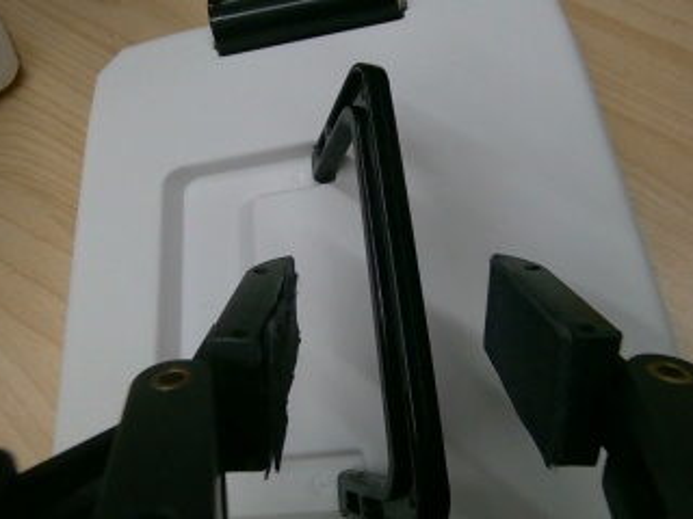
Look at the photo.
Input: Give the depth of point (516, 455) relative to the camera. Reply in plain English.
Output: From where the picture was taken, point (516, 455) is about 10.1cm away.
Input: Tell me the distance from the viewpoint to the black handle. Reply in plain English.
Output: The distance from the camera to the black handle comes out to 7.7cm.
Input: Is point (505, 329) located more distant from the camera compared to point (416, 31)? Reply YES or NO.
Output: NO
